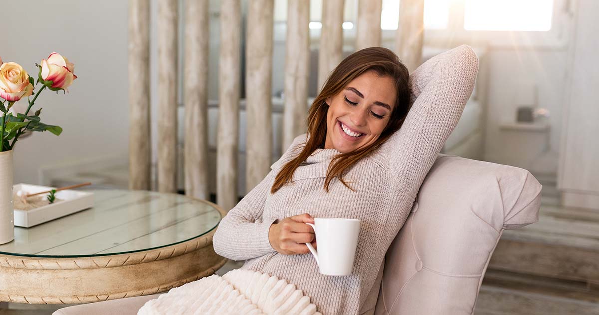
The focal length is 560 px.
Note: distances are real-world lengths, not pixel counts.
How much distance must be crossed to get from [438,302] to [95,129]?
3.33 meters

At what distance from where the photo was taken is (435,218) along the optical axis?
4.04ft

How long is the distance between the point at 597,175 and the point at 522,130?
4.84 feet

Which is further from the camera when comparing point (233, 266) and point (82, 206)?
point (233, 266)

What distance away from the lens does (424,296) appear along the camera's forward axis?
4.01 ft

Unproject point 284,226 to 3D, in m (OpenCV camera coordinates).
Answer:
(-0.03, 0.14, 1.16)

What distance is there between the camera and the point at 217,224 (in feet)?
5.40

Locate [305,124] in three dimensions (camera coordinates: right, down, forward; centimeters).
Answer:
(3, -15, 264)

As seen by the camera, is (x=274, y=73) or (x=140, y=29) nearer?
(x=140, y=29)

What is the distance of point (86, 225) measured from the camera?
5.23 ft

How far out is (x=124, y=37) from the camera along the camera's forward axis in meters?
4.20

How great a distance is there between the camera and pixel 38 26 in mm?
3314

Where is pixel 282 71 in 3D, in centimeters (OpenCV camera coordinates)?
(-14, -72, 472)

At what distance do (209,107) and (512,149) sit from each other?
101 inches

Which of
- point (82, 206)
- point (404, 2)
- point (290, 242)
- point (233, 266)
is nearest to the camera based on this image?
point (290, 242)

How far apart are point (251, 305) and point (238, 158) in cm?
177

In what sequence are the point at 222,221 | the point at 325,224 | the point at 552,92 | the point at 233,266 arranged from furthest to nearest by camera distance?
the point at 552,92
the point at 233,266
the point at 222,221
the point at 325,224

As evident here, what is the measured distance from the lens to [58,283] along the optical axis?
51.9 inches

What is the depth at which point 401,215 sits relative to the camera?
126 centimetres

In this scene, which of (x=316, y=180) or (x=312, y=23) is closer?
(x=316, y=180)

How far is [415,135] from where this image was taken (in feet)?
4.05

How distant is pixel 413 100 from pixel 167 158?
1.79m

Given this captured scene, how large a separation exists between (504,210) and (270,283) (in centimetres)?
50
